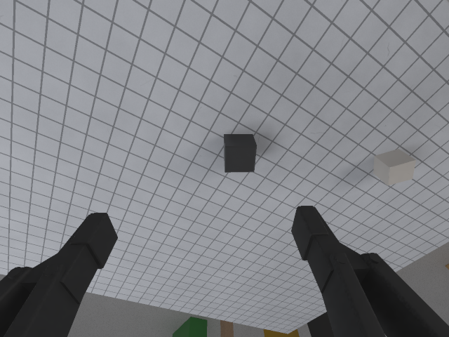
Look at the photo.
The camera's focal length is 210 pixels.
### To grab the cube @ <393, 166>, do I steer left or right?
Easy: right.

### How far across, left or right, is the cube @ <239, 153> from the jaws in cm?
Best guess: 2.7 cm to the right.

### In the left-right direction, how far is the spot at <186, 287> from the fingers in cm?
I'd say 4.8 cm to the left.

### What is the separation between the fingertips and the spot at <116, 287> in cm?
I'd put it at 30.9 cm.

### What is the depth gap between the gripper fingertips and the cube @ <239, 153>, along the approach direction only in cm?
6.5 cm in the pointing direction.

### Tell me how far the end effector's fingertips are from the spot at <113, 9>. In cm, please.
Looks like 15.6 cm.

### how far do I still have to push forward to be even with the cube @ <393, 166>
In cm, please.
The cube @ <393, 166> is 6.9 cm ahead.

